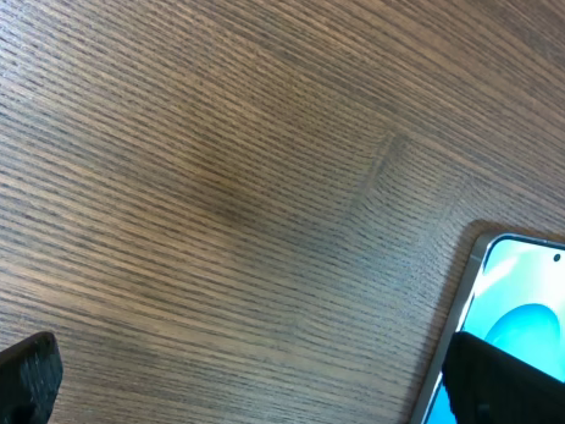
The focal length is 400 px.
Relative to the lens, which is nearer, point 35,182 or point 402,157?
point 35,182

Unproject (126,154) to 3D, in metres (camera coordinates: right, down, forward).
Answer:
(-0.046, -0.017, 0.113)

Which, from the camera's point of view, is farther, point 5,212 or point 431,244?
point 431,244

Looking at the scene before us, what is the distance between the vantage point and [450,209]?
0.506 feet

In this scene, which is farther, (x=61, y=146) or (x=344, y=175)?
(x=344, y=175)

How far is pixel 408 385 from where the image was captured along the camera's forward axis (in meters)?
0.17

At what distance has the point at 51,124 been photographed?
105 mm

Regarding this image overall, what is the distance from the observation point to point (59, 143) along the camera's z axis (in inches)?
4.21

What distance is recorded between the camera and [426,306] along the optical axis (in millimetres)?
162

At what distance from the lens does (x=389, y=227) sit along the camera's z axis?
148 millimetres

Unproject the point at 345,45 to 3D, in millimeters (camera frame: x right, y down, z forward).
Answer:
(20, -52, 127)

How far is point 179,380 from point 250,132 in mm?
89

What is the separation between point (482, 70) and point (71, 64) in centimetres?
13.5

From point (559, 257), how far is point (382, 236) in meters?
0.08

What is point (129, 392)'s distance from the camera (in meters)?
0.13

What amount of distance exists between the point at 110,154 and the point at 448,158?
11.6cm

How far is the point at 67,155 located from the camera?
0.356 feet

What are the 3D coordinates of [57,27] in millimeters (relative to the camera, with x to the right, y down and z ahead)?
(-60, -49, 101)

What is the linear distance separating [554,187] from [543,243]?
24 millimetres

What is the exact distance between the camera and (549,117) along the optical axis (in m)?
0.16
